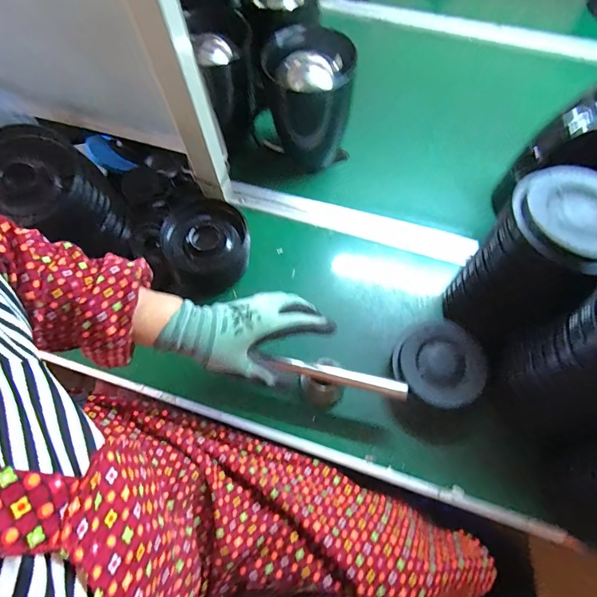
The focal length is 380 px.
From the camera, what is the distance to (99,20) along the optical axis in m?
0.478

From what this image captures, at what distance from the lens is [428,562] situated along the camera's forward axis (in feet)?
1.265

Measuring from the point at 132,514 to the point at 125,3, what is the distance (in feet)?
1.755

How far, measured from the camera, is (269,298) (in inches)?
17.09

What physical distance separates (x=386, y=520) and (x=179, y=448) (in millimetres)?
237

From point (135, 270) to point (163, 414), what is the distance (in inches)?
6.82

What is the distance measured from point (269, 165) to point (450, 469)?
1.877 feet

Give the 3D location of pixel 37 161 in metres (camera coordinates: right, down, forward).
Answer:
(-0.323, -0.170, 0.466)

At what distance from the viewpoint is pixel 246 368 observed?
15.29 inches

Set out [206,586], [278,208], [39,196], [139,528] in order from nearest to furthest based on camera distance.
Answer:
[139,528], [206,586], [39,196], [278,208]

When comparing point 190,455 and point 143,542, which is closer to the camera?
point 143,542

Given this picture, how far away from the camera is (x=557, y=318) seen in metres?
0.401

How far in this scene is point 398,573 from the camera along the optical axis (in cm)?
36.4

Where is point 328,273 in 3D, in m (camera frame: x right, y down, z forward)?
(0.047, -0.039, 0.591)

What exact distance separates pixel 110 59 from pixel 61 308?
41.6 cm

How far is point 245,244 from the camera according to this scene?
0.525 m

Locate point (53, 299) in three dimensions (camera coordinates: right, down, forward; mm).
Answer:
(-221, 1, 339)

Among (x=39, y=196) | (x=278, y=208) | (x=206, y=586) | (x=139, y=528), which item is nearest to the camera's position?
(x=139, y=528)

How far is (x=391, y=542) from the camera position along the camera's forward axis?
0.385m

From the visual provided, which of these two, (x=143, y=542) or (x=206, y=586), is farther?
(x=206, y=586)

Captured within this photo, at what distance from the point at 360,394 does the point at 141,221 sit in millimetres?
428

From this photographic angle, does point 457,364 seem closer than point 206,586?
No

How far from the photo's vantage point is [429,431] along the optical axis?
1.604 feet
